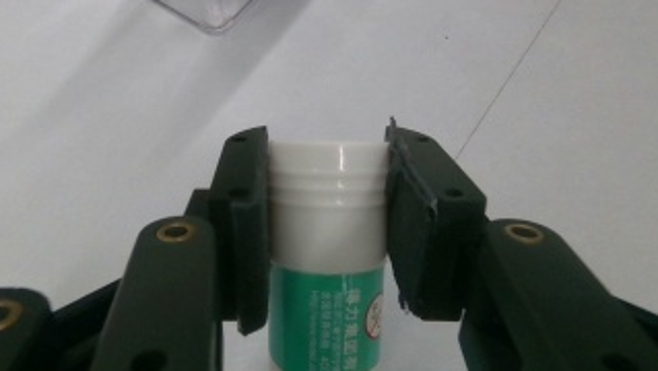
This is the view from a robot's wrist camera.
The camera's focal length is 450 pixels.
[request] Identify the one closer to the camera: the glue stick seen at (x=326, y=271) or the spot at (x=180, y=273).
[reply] The spot at (x=180, y=273).
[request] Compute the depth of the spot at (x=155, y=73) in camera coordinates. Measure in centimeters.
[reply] ~19.9 cm.
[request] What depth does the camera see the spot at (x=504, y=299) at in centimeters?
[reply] ~7.0 cm.
